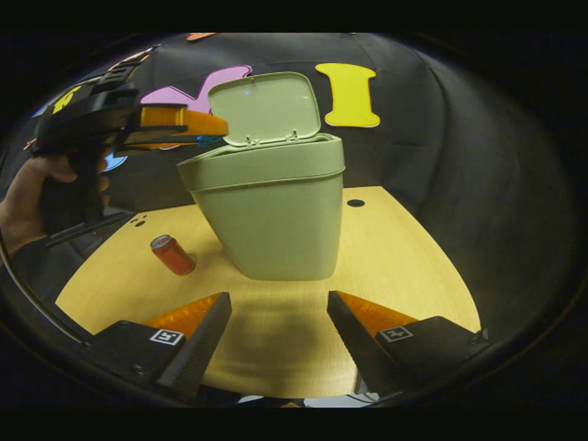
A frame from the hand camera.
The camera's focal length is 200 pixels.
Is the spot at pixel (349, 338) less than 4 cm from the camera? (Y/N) N
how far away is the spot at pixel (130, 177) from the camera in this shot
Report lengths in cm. 57.8
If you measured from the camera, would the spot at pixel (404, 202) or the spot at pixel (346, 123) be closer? spot at pixel (346, 123)
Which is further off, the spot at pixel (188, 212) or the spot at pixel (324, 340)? spot at pixel (188, 212)
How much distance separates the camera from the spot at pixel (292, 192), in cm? 22.6
